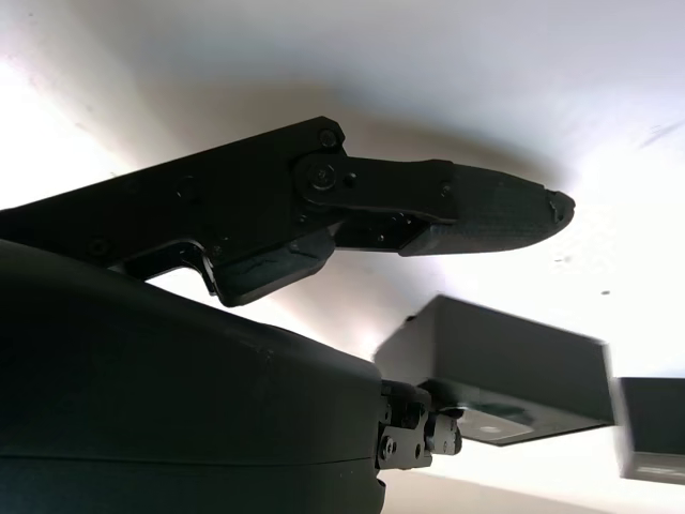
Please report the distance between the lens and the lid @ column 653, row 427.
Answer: 8.3 in
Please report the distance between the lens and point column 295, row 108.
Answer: 4.6 in
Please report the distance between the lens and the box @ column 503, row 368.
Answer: 6.7 in
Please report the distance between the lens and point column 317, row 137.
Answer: 3.5 in
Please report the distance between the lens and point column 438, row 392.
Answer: 6.7 in
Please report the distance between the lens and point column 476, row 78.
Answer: 4.0 in
